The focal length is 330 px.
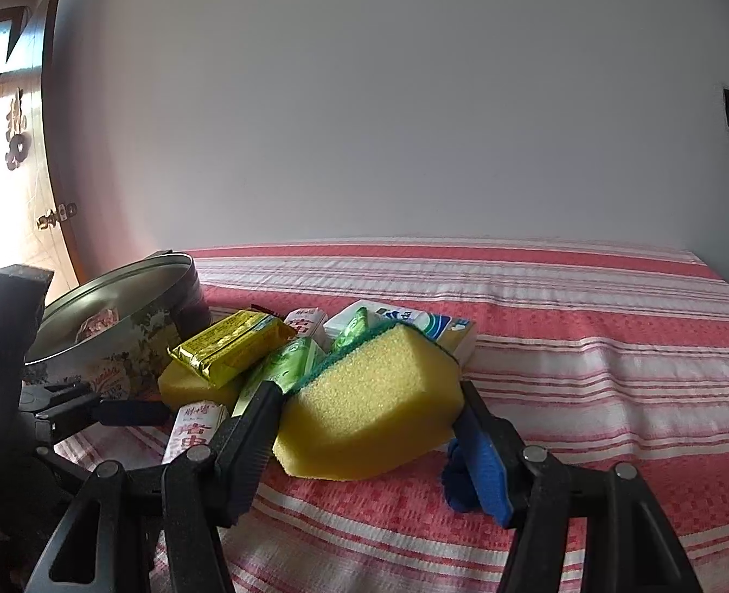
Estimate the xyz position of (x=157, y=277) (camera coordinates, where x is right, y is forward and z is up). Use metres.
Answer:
(-0.284, 0.394, 0.026)

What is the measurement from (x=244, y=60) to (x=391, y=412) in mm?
634

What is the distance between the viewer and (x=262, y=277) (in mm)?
445

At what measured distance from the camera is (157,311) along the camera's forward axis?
240 mm

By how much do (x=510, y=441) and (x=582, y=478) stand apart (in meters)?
0.02

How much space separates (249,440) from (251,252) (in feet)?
1.73

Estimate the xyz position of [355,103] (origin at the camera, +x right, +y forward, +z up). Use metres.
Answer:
(-0.014, 0.453, 0.298)

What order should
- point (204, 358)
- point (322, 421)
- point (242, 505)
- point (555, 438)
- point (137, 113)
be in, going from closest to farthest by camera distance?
point (242, 505)
point (322, 421)
point (555, 438)
point (204, 358)
point (137, 113)

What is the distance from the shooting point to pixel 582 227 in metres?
0.42

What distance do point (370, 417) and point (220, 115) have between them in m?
0.65

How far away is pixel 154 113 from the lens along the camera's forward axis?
0.57 meters

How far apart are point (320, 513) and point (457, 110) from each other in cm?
48.9

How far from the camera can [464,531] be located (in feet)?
0.38

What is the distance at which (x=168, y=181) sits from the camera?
2.104ft

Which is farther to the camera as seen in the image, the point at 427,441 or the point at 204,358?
the point at 204,358

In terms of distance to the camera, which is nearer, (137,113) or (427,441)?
(427,441)

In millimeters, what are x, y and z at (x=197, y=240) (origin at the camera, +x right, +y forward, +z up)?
(-381, 688, 128)

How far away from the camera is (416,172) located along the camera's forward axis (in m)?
0.48

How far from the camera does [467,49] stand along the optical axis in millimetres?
363

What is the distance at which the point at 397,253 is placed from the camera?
0.45m

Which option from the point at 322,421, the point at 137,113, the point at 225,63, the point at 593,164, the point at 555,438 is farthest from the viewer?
the point at 137,113

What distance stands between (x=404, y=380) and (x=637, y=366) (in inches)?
8.38

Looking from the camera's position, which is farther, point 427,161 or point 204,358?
point 427,161
